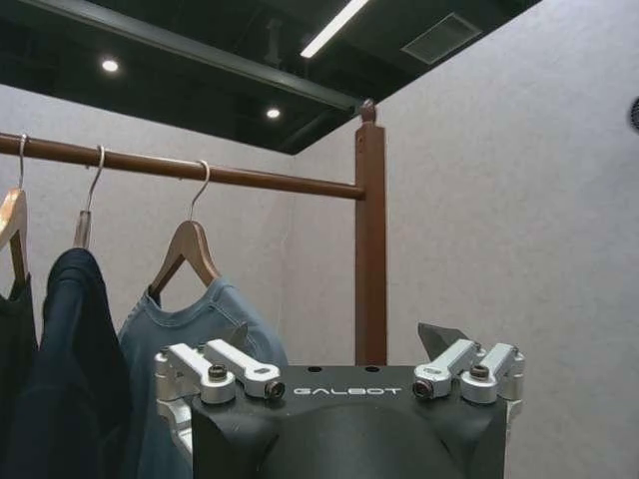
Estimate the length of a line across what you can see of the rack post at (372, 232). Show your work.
Real size ≈ 4.3 cm
Opposite edges: (355, 232), (385, 232)
Apparent size = 385 - 355 = 30 px
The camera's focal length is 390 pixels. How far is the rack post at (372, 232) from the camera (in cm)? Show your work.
Distance = focal length * real size / apparent size = 390 * 4.3 / 30 = 55.9 cm
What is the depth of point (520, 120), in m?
1.233
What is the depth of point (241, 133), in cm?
536.1
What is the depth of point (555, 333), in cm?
107.3
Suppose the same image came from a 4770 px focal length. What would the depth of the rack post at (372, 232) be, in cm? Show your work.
Distance = focal length * real size / apparent size = 4770 * 4.3 / 30 = 683.7 cm
